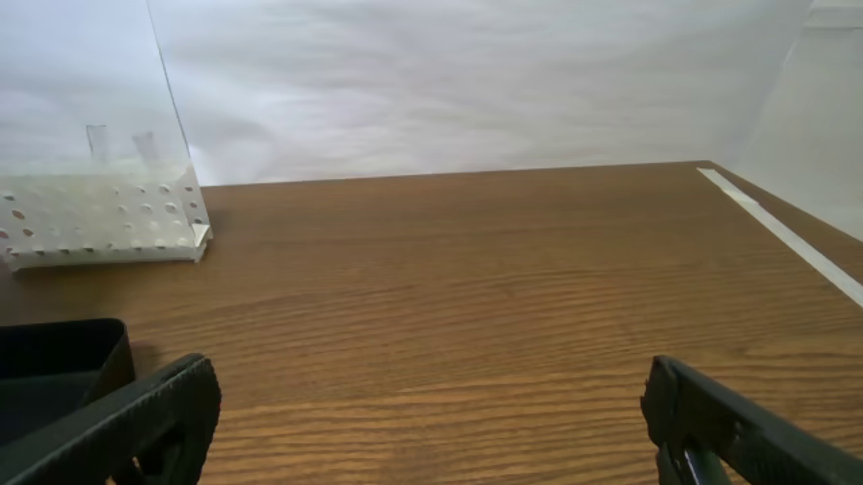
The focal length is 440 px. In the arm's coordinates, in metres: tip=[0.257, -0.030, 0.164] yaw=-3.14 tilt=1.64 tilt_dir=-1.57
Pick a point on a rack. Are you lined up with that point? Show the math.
Rack: at (103, 218)
Going straight down, the gripper lands: below the image
Error right in the image ≈ -0.330 m
Error up in the image ≈ 0.278 m
Image right, in the arm's axes = (cos(yaw), sin(yaw)) = (cos(-3.14), sin(-3.14)) = (-1.000, -0.002)
Image up, in the arm's axes = (-sin(yaw), cos(yaw)) = (0.002, -1.000)
Move = error right × image right + error up × image up = -0.330 × (-1.000, -0.002) + 0.278 × (0.002, -1.000) = (0.331, -0.277) m
New position = tip + move = (0.257, -0.030) + (0.331, -0.277) = (0.588, -0.307) m
Length of the move = √(0.331² + (-0.277)²) = 0.432 m
Lined up (within 0.02 m)? 0.432 ≥ 0.02, so no
